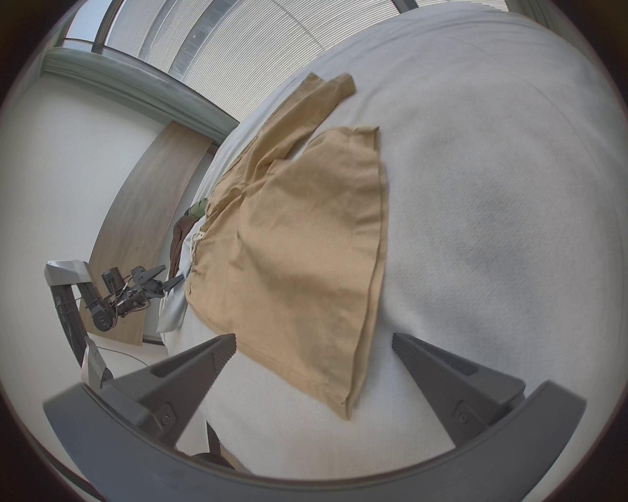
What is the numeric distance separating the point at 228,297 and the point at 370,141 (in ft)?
0.835

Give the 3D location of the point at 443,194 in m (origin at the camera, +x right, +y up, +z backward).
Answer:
(0.081, 0.035, -0.087)

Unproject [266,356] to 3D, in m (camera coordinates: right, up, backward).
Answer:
(-0.046, -0.101, -0.146)

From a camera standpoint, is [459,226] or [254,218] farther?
[254,218]

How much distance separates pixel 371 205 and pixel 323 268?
0.056 meters

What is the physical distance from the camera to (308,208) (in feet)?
0.482

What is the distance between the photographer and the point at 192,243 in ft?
1.241

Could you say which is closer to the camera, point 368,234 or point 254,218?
point 368,234

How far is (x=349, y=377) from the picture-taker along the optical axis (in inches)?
3.61

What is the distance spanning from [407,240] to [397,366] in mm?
75

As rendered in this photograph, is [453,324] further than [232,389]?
No

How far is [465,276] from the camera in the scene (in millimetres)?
70

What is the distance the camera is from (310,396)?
0.104 m

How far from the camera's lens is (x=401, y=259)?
0.097 metres

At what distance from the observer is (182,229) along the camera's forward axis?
525 millimetres

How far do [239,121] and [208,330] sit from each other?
1.456m

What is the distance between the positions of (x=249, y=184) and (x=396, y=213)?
0.257 meters

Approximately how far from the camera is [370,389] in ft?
0.270

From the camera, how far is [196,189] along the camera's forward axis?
40.44 inches

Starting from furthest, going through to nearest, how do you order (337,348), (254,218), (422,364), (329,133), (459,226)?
(254,218) → (329,133) → (337,348) → (459,226) → (422,364)

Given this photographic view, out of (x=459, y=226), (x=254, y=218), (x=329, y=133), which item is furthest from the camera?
(x=254, y=218)

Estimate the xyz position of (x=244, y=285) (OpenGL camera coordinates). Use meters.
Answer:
(-0.089, -0.042, -0.204)

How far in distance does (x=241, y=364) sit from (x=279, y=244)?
0.149 metres
